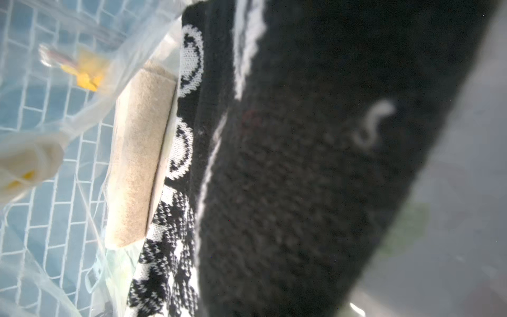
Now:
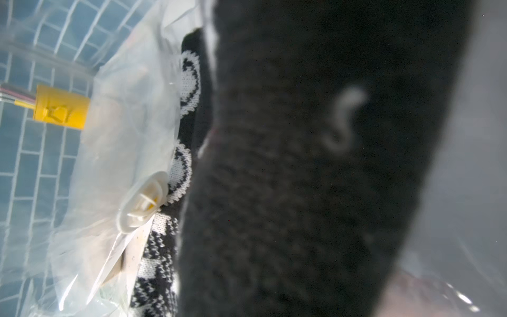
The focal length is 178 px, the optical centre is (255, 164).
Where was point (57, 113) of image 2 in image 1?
[96, 80]
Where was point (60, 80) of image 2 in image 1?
[99, 50]
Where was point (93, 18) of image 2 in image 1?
out of view
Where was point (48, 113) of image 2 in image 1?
[90, 80]
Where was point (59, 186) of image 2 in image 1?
[97, 152]
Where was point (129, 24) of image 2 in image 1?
out of view
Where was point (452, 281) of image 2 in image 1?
out of view
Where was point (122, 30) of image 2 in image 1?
out of view
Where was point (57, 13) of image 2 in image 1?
out of view
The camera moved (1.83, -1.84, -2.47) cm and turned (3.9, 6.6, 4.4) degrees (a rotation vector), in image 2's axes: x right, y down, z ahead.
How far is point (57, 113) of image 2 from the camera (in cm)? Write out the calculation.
Match in image 1: (96, 80)
Lens distortion: small, but non-square pixels can throw off triangulation
Depth ≈ 46.2 cm
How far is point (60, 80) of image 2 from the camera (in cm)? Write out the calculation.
Match in image 1: (99, 50)
Lens distortion: small, but non-square pixels can throw off triangulation
Depth ≈ 56.4 cm
